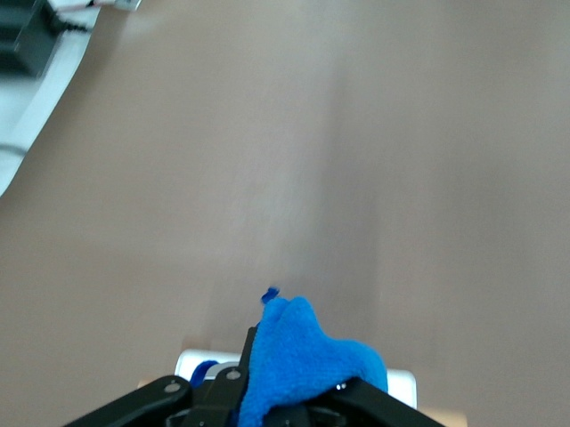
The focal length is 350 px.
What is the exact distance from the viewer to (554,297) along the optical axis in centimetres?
38.9

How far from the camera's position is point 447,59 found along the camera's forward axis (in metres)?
0.537

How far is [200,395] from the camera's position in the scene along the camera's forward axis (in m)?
0.113

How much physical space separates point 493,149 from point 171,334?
1.548 feet

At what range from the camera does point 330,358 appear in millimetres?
130

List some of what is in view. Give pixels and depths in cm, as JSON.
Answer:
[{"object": "blue cloth", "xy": [298, 365], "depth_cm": 12.9}]

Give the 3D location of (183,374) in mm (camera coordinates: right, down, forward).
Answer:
(-103, 156, 342)

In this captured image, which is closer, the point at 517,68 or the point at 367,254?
the point at 367,254

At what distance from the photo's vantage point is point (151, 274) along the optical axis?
1.268ft

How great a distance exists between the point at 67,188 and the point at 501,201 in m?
0.548

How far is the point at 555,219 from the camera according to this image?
0.429m

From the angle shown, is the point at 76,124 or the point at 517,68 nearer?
the point at 76,124

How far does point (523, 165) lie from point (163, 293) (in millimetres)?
486

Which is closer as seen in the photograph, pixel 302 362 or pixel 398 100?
pixel 302 362

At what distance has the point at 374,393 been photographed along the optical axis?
105mm

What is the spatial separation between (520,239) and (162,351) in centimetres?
43.2

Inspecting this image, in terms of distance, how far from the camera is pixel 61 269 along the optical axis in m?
0.385

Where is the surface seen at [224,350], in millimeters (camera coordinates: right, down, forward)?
(-65, 138, 358)
